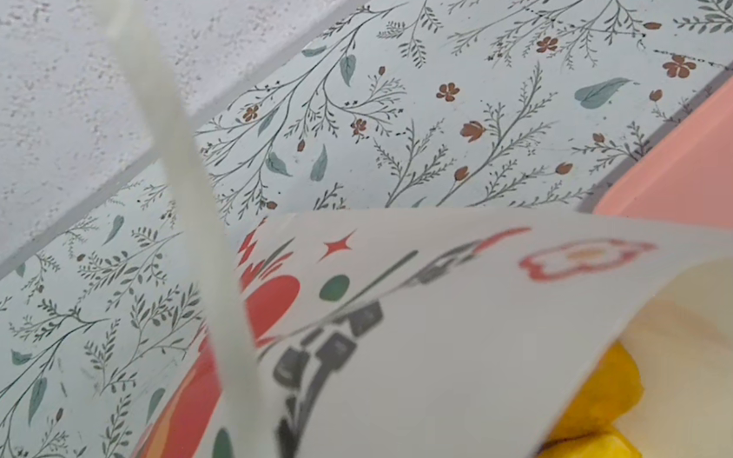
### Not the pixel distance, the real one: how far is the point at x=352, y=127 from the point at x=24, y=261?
approx. 0.337 m

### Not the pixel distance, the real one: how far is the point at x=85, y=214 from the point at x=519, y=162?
approx. 0.392 m

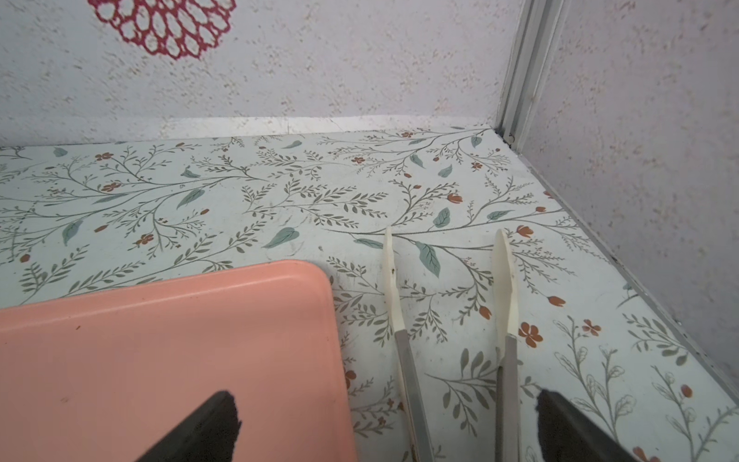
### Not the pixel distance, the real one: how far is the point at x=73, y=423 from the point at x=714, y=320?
approx. 0.442 m

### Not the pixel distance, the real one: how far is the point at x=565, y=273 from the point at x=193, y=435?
approx. 0.262 m

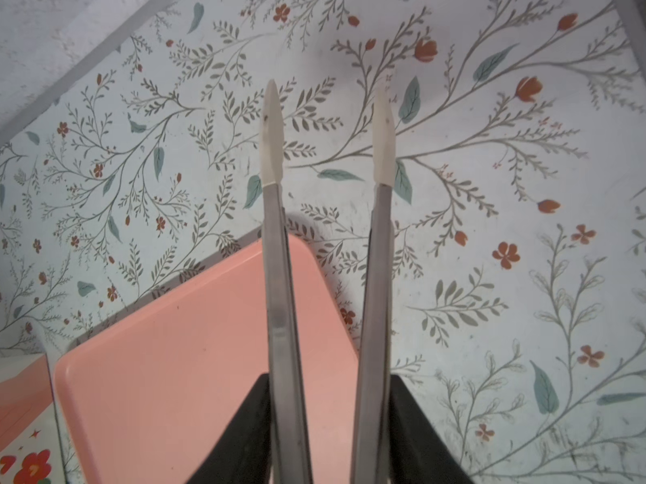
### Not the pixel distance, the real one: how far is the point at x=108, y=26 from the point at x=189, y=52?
approx. 0.127 m

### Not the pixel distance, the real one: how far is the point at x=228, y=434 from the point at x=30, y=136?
approx. 0.484 m

